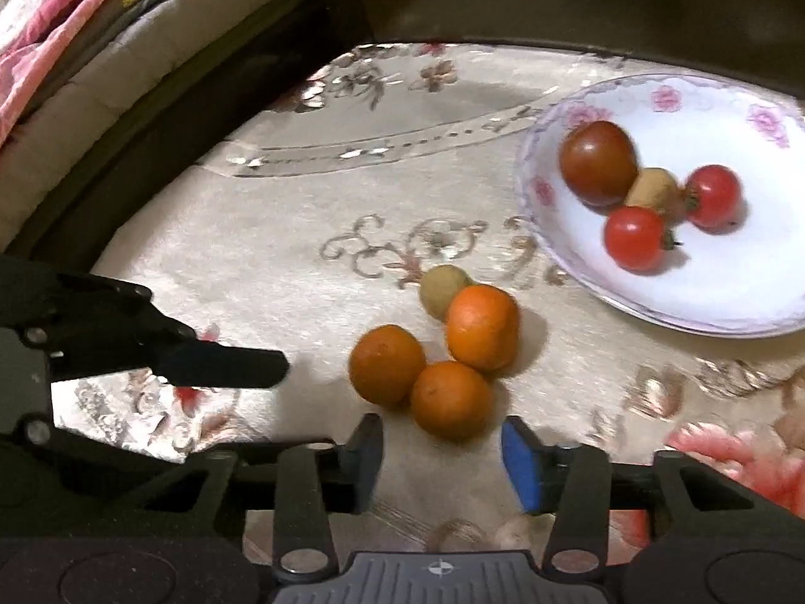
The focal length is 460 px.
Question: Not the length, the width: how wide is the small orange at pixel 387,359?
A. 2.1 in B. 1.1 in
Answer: B. 1.1 in

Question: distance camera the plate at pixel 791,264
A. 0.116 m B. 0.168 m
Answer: B. 0.168 m

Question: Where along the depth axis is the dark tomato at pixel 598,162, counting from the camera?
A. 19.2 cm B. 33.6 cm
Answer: A. 19.2 cm

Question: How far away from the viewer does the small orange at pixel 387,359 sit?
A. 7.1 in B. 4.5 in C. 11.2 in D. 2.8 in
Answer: A. 7.1 in

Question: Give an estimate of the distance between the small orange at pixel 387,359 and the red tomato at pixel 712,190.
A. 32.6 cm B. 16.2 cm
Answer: B. 16.2 cm

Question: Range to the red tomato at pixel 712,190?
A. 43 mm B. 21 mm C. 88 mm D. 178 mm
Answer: D. 178 mm

